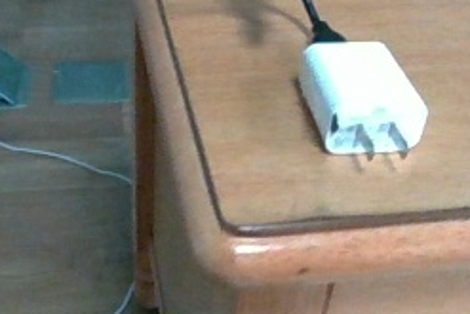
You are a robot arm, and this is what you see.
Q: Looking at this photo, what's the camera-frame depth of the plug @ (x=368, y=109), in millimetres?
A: I'd estimate 291 millimetres.
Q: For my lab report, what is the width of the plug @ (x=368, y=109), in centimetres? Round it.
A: Around 5 centimetres, I'd say.
